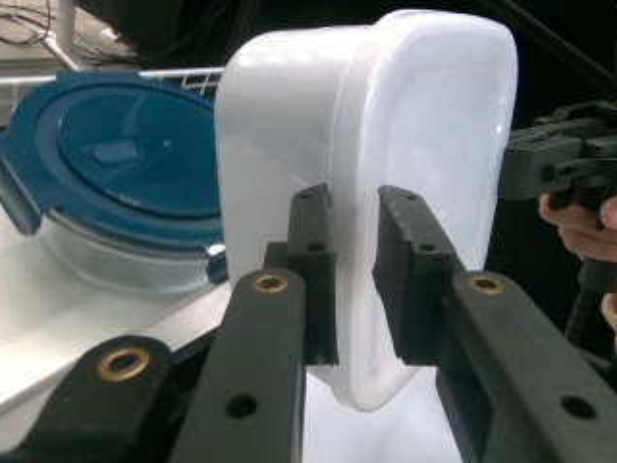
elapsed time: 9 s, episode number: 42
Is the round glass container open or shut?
Shut, with its lid on
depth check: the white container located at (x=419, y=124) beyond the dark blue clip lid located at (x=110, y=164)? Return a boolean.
False
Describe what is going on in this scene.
A dark gripper has its two fingers around the edge of a white plastic container with a lid. To the left, a clear container with a blue lid sits on a white surface beside a white wire rack. On the right, a hand holds another dark device against a dark background.
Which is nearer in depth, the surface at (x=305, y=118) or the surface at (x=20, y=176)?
The surface at (x=305, y=118).
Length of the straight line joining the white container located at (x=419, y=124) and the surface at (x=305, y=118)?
4.9 centimeters.
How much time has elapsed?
9 s
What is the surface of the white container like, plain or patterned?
Plain, smooth and glossy
